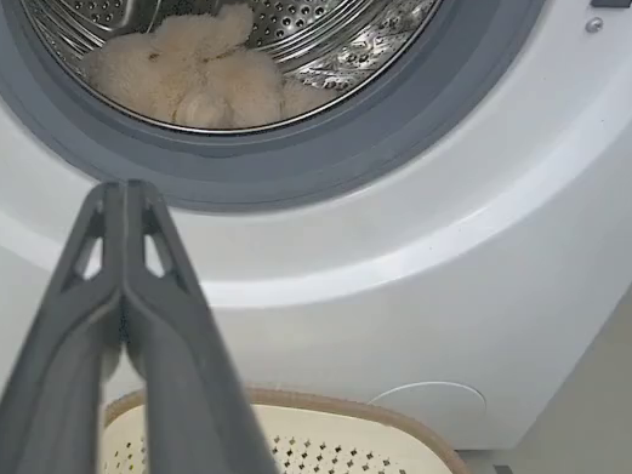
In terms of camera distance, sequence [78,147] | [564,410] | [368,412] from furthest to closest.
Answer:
[564,410] → [368,412] → [78,147]

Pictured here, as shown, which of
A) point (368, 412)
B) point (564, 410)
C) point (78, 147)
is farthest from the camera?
point (564, 410)

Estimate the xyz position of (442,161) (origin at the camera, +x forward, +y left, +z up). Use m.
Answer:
(0.434, -0.081, 0.051)

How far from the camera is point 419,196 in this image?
1.477 feet

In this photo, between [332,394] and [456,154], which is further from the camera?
[332,394]

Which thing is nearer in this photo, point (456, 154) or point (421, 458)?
point (456, 154)

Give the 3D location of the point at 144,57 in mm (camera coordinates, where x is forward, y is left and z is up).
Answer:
(512, 153, 163)

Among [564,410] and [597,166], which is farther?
[564,410]

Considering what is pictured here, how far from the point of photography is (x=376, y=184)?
1.444 feet

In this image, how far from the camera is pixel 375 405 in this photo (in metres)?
0.531

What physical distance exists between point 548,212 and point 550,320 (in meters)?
0.118

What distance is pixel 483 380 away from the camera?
0.580 metres

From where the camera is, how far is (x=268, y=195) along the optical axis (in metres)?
0.425

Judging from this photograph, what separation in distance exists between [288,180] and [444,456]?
0.250 meters

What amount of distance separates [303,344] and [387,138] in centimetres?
19.0

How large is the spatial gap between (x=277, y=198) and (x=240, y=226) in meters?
0.038

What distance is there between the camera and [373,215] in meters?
0.454

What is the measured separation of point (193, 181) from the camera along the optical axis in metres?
0.411

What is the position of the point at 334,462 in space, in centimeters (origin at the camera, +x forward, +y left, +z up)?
(56.1, -1.0, -19.6)

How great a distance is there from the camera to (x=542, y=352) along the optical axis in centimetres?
56.3

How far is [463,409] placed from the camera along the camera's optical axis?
607mm

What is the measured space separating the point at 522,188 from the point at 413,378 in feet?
0.662

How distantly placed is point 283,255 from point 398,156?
0.113 meters
